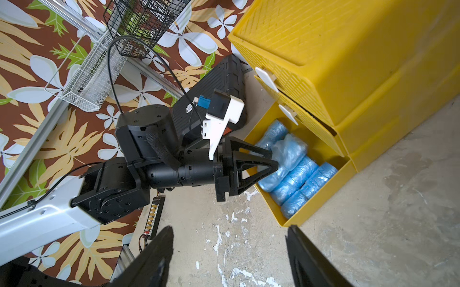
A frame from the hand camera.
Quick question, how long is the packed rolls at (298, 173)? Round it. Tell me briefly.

It measures roughly 0.09 meters.

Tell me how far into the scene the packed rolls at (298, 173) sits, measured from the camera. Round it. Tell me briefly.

It's roughly 0.28 meters from the lens.

